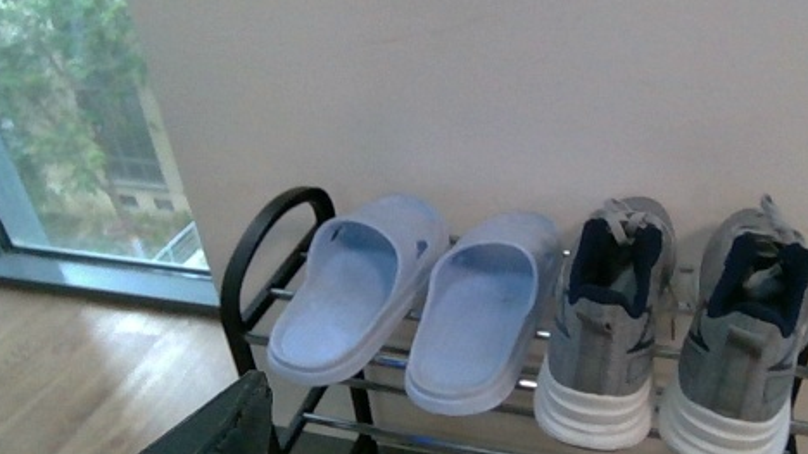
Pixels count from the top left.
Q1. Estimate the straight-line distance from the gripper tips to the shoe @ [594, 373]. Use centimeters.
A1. Approx. 36.5 centimetres.

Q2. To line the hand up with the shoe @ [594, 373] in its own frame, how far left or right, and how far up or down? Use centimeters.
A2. Right: 5.3 centimetres, down: 23.4 centimetres.

